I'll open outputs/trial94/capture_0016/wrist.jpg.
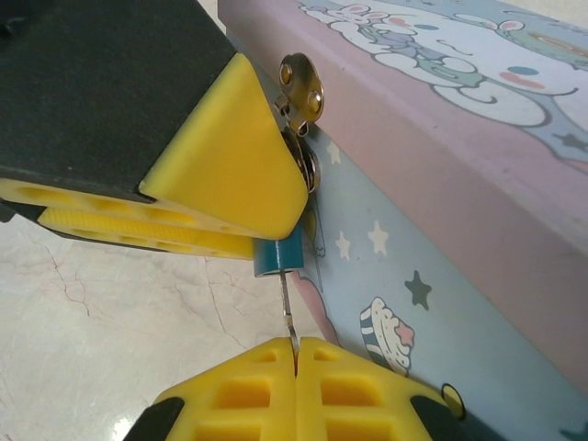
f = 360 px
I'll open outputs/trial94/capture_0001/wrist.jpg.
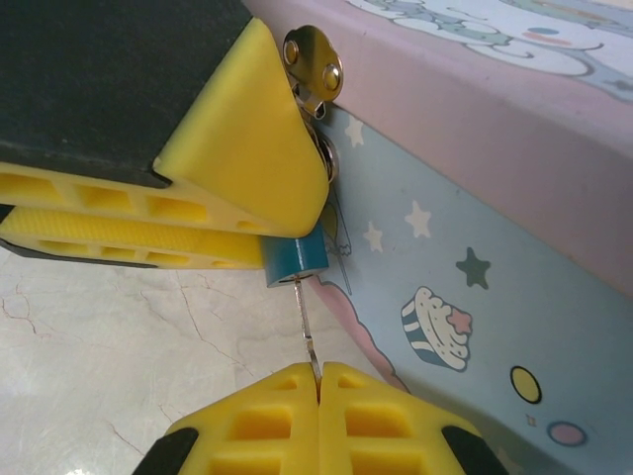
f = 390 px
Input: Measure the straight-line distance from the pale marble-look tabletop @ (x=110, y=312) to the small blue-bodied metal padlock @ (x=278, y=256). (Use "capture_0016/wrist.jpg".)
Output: 15.9 cm
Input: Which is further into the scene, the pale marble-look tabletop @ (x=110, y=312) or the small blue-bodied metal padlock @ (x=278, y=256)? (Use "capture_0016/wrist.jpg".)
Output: the pale marble-look tabletop
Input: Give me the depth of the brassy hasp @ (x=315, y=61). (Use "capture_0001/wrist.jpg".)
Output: 8.4 cm
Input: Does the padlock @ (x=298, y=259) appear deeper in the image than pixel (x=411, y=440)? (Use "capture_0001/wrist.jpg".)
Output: yes
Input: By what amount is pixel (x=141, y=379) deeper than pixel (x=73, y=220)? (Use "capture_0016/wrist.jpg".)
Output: 8.7 cm
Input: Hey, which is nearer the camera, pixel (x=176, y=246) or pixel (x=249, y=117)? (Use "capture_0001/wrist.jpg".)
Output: pixel (x=249, y=117)
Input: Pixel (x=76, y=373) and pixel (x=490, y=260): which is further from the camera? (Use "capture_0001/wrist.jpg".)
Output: pixel (x=76, y=373)
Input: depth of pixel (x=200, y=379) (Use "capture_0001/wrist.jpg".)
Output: 16.6 cm
